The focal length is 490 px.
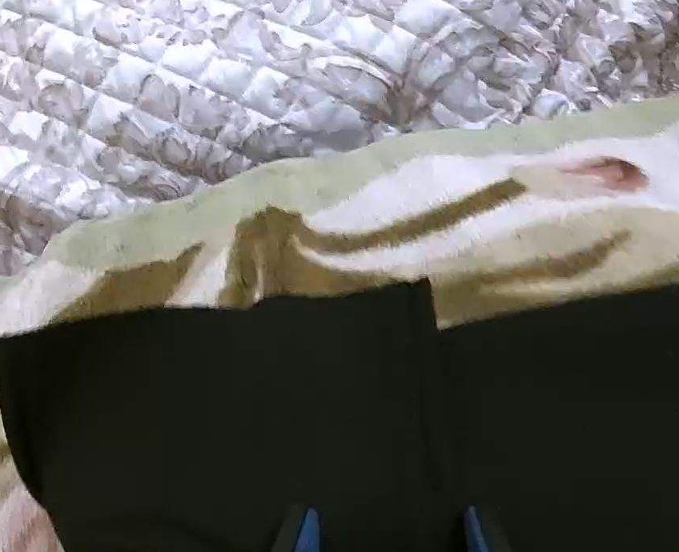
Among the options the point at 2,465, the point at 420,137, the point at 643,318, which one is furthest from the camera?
the point at 420,137

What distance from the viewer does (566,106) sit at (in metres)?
0.369

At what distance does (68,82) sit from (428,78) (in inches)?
10.56

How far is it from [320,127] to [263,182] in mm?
71

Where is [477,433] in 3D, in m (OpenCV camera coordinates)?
(0.039, 0.043, 0.129)

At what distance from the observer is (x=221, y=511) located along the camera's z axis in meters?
0.125

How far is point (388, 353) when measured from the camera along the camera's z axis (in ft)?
0.490

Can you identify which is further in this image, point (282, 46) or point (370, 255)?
point (282, 46)

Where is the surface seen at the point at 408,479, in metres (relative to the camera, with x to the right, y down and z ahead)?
(0.018, 0.054, 0.122)

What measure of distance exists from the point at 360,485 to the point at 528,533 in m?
0.047

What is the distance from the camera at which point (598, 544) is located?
99mm

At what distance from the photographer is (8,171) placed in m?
0.319

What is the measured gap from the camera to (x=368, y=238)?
0.821ft

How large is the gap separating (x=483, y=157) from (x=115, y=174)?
261mm

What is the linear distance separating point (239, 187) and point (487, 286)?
0.596ft

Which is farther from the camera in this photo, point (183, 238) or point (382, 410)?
point (183, 238)

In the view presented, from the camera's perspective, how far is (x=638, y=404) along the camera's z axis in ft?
0.407

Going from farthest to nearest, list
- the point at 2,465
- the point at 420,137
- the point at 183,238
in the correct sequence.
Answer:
1. the point at 420,137
2. the point at 183,238
3. the point at 2,465

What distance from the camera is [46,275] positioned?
0.260 metres

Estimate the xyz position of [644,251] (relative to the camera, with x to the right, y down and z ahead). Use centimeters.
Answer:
(13.1, -1.7, 18.6)

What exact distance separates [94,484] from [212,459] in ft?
0.146

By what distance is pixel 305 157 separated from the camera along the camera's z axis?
36.1cm

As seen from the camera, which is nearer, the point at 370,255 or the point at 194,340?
the point at 194,340
